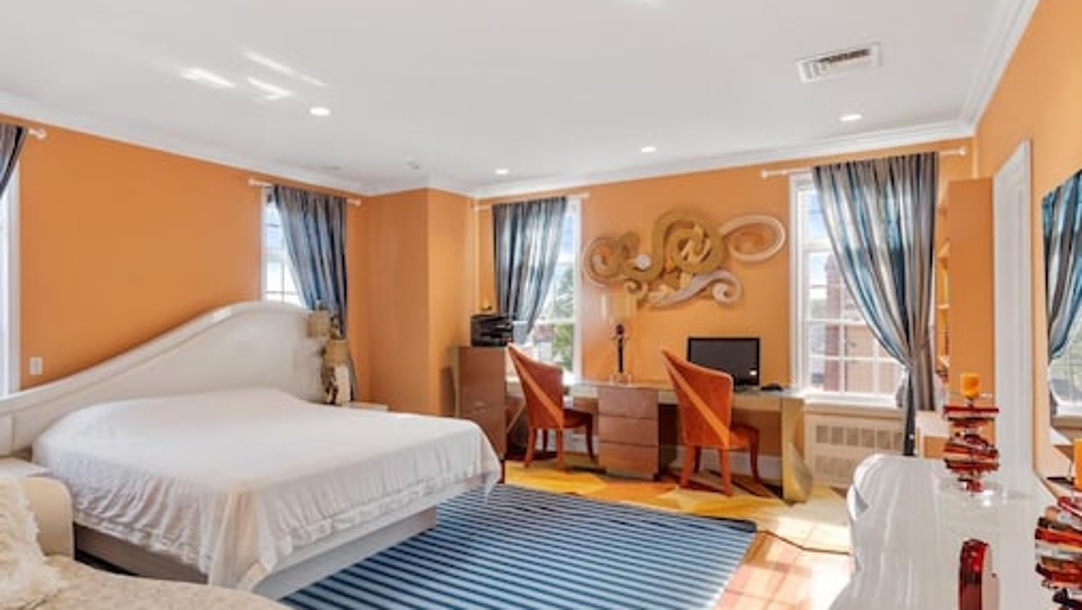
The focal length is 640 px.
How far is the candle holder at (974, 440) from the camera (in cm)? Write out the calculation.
Edge pixels: (972, 399), (972, 492)
True span ~ 27.3 cm
Span in pixels = 492 - 399 = 93 px
Distance from the camera = focal length * true span / span in pixels = 640 * 27.3 / 93 = 187.9 cm
